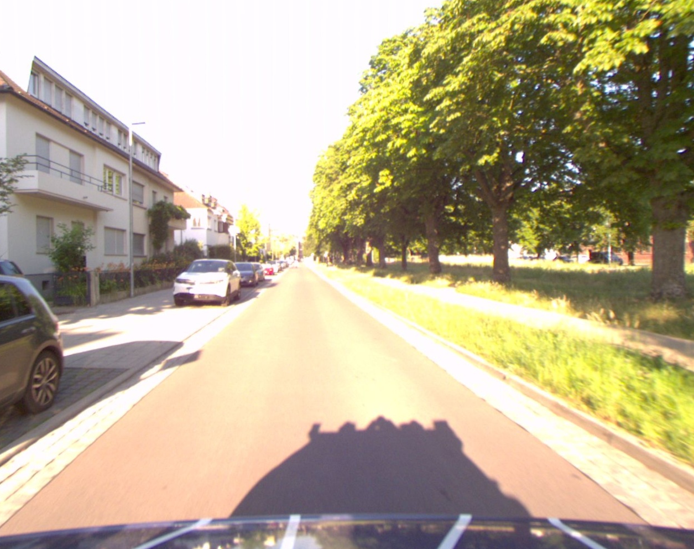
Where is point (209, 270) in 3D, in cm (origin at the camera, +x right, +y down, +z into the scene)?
(-563, -16, 1968)

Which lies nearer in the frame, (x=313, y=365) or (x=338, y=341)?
(x=313, y=365)

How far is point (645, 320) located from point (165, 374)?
952 cm

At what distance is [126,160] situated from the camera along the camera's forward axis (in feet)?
85.6

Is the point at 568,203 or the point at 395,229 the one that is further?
the point at 395,229

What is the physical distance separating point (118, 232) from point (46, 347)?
22.7m

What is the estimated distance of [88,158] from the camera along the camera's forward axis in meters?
21.9

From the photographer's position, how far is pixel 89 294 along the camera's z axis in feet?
52.0

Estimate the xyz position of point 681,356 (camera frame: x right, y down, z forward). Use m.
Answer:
(5.07, 1.26, 8.42)

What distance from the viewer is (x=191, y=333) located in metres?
11.6

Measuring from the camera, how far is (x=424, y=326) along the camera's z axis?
39.8 feet

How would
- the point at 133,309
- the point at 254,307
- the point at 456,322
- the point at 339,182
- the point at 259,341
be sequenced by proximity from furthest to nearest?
the point at 339,182 → the point at 254,307 → the point at 133,309 → the point at 456,322 → the point at 259,341

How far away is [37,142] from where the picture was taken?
17.6 meters

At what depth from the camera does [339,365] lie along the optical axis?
8.26 metres

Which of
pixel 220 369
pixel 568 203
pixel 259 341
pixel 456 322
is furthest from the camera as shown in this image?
pixel 568 203

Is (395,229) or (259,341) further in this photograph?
(395,229)

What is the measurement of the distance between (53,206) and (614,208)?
65.2 ft

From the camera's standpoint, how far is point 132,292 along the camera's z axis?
19.4 m

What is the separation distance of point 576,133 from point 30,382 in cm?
1134

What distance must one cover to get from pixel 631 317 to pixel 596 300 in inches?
180

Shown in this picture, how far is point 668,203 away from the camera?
10.5 meters

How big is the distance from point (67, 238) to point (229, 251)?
29.6 m

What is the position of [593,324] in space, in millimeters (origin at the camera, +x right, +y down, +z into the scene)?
(5194, 1052, 11536)
